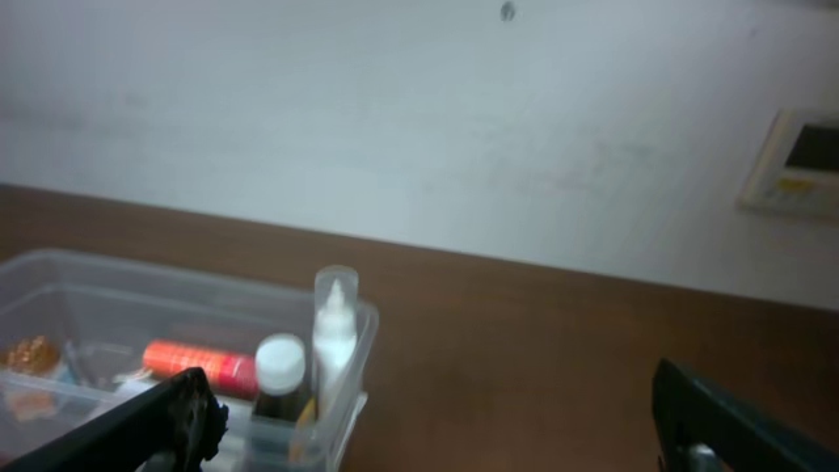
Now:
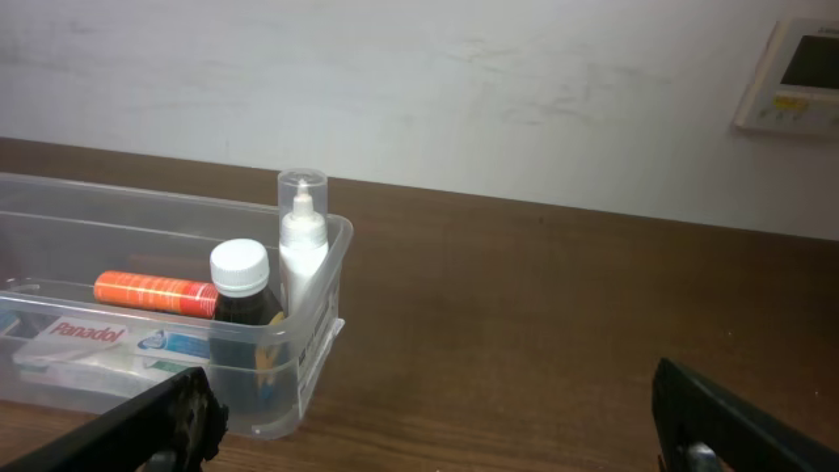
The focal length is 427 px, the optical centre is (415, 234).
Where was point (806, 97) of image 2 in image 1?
[810, 180]
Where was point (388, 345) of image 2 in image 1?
[406, 420]
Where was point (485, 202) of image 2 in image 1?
[500, 265]
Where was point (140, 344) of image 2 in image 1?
hidden
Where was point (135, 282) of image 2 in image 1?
[179, 354]
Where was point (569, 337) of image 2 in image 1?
[576, 417]
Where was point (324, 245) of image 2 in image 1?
[353, 337]
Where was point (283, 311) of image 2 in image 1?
[314, 399]
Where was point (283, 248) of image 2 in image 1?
[317, 340]
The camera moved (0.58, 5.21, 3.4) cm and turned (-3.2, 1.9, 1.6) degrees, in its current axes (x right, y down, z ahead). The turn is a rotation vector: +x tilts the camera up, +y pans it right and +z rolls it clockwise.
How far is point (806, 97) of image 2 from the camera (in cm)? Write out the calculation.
Same point in image 1: (810, 180)
Lens distortion: small
Corrected for the turn = (810, 180) rotated by (3.2, -1.9, -1.6) degrees = (786, 147)
Parallax in y = 147 - 97 = 50 px
Pixels from centre = 147 - 234 = -87 px
Depth = (focal length * move down - pixels from centre * move ahead) / parallax = (427 * 5.21 - (-87) * 3.4) / 50 = (2224.67 - (-295.8)) / 50 = 2520.47 / 50 = 50.4 cm
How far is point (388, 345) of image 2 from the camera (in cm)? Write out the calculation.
Same point in image 1: (406, 420)
Lens distortion: small
Corrected for the turn = (406, 420) rotated by (3.2, -1.9, -1.6) degrees = (397, 393)
Parallax in y = 393 - 345 = 48 px
Pixels from centre = 393 - 234 = 159 px
Depth = (focal length * move down - pixels from centre * move ahead) / parallax = (427 * 5.21 - 159 * 3.4) / 48 = (2224.67 - 540.6) / 48 = 1684.07 / 48 = 35.1 cm
